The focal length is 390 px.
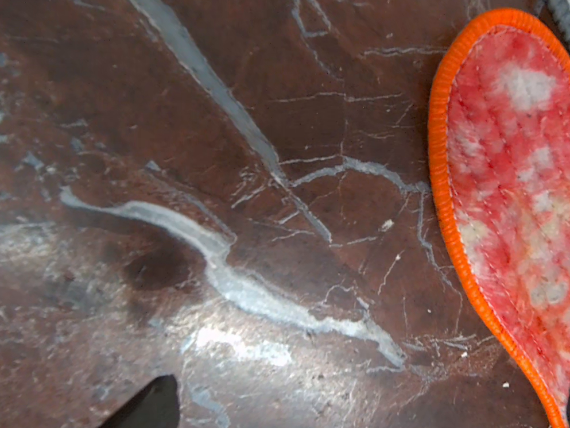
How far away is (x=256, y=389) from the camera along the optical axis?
0.147m

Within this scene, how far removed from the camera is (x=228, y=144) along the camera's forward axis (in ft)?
0.400

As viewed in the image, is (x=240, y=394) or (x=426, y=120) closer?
(x=426, y=120)

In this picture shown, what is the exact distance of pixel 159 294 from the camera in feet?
0.437

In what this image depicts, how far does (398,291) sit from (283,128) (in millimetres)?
71

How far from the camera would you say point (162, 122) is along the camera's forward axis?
4.67 inches

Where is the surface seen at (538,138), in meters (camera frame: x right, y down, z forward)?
(0.093, -0.025, 0.124)

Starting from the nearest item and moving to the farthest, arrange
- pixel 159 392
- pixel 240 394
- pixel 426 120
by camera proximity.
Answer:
pixel 159 392
pixel 426 120
pixel 240 394

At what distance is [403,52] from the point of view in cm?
11.9

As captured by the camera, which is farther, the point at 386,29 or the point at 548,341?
the point at 548,341

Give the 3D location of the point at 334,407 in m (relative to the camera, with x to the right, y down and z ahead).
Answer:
(0.021, 0.069, 0.154)

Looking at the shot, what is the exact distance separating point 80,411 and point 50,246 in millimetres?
50

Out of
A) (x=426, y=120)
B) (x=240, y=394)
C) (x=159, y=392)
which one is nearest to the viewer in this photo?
(x=159, y=392)

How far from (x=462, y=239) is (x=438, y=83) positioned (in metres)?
0.053

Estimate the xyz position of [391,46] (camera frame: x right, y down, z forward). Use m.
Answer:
(0.035, -0.051, 0.118)

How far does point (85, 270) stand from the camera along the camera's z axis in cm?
12.9

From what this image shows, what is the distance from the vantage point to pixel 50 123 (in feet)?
0.381

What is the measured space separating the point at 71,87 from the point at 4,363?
0.076 m

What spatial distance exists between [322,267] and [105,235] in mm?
65

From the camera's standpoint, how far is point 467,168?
0.123 m

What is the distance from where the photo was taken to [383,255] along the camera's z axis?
139 millimetres

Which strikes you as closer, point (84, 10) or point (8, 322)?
point (84, 10)
